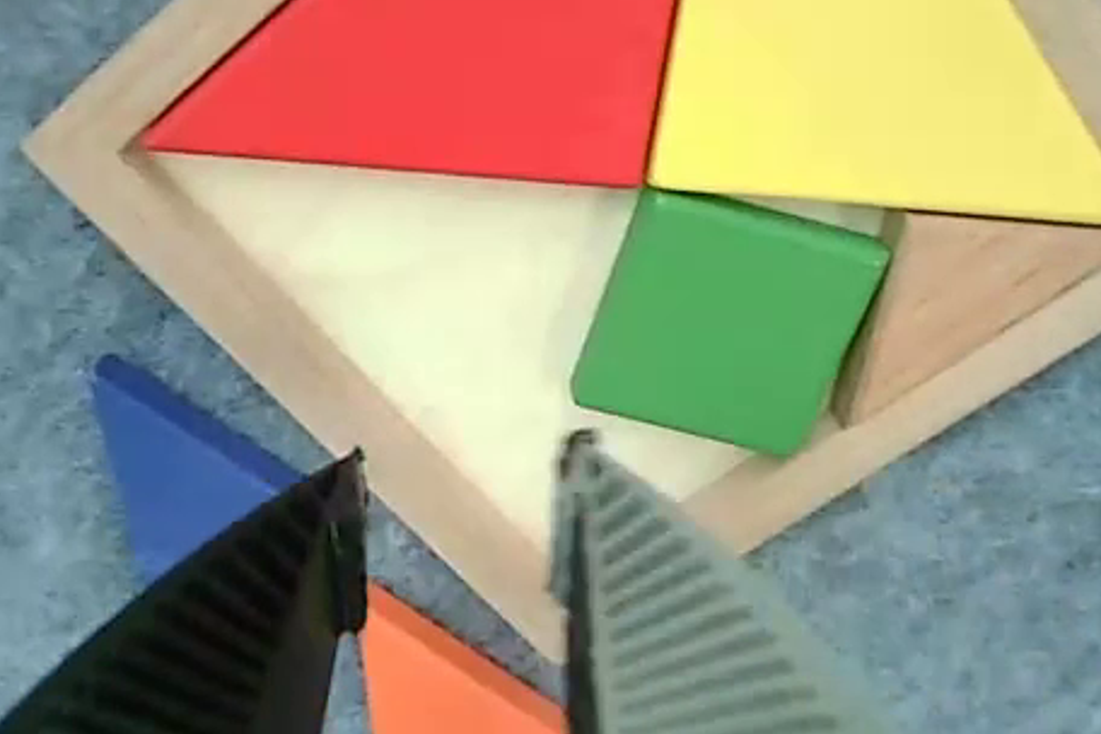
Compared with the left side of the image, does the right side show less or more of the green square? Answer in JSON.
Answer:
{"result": "more"}
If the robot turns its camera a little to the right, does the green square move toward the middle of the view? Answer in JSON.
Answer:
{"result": "yes"}
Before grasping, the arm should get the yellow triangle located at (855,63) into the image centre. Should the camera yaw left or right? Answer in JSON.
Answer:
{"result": "right"}
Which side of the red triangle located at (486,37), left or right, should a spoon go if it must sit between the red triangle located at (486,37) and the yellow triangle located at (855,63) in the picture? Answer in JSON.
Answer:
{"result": "right"}
